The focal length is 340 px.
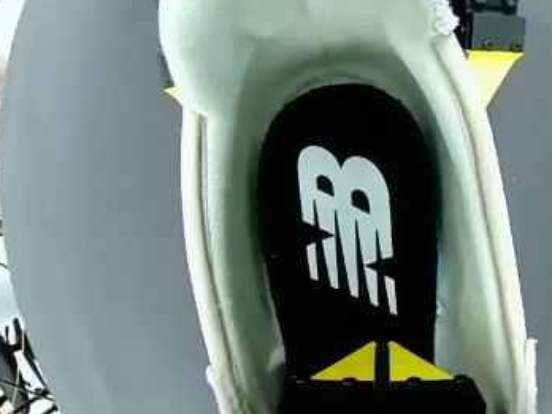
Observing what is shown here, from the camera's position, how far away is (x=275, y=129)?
0.097m

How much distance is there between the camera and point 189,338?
0.594 ft

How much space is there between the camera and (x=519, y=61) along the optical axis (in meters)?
0.113

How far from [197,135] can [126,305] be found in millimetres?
167

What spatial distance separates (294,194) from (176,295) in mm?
117

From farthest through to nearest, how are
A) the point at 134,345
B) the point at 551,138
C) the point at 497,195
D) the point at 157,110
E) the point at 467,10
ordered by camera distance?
the point at 134,345 > the point at 157,110 > the point at 551,138 > the point at 467,10 > the point at 497,195

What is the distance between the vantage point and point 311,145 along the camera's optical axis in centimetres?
9.6

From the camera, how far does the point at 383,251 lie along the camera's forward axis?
3.73 inches

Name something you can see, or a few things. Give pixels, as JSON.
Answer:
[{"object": "black insole", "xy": [335, 243]}]

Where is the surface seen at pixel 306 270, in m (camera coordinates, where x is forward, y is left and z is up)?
(0.103, -0.009, -0.020)

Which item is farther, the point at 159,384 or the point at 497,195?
the point at 159,384

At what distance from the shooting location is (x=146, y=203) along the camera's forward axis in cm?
18.4

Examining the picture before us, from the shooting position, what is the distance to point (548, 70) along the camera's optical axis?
10.8 centimetres

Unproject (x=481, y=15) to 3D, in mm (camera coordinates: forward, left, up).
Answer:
(76, -58, 62)

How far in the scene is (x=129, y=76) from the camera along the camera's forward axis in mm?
186

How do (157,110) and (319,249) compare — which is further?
(157,110)

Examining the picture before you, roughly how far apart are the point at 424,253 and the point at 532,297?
0.083 meters
